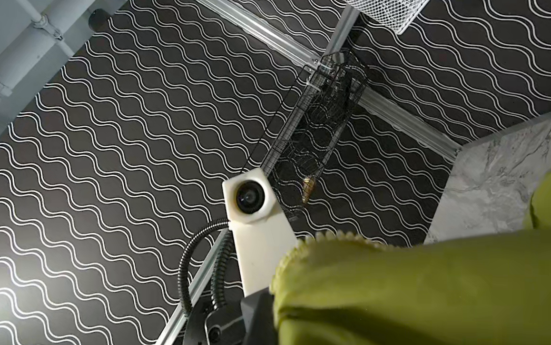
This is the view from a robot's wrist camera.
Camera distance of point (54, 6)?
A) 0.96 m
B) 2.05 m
B)
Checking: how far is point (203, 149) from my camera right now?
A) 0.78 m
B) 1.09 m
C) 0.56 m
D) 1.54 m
A)
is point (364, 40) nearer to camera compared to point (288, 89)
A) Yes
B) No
A)
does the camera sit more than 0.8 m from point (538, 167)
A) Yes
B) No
B)
